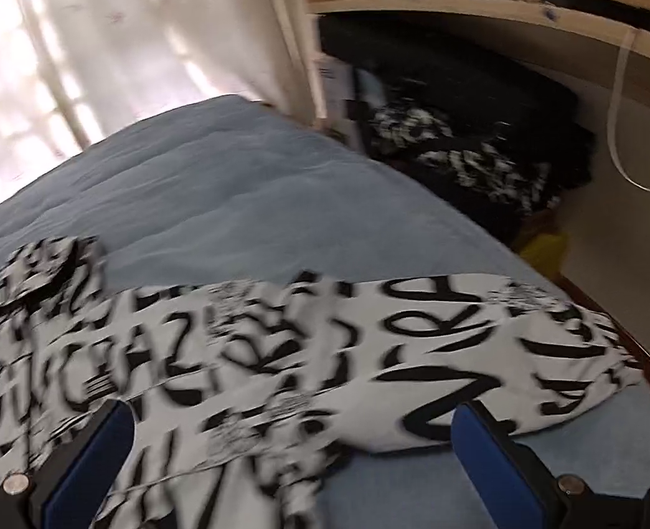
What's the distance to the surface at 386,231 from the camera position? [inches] 19.4
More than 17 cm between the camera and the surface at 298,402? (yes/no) Yes.
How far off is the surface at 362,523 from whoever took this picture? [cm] 22.9
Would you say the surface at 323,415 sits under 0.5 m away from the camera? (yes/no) Yes.
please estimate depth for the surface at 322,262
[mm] 463
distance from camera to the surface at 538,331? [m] 0.302
